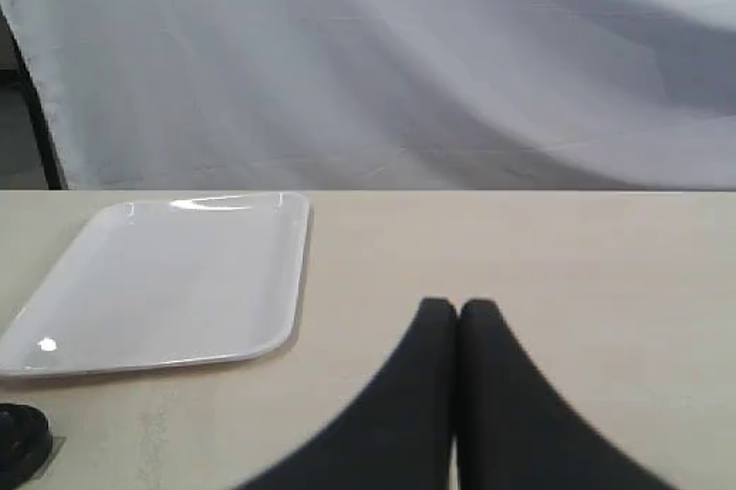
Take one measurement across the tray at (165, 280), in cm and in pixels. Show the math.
Physical size: about 21.2 cm
Opposite edges: (31, 294), (303, 273)
Apparent size = sqrt((303 - 31)^2 + (294 - 273)^2) = 273 px
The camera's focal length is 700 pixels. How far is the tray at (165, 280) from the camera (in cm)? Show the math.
Depth = focal length * physical size / apparent size = 700 * 21.2 / 273 = 54.4 cm
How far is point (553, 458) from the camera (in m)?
0.071
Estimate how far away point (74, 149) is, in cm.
80.9
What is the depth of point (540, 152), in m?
0.795
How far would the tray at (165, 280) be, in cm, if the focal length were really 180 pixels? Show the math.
Depth = focal length * physical size / apparent size = 180 * 21.2 / 273 = 14.0 cm
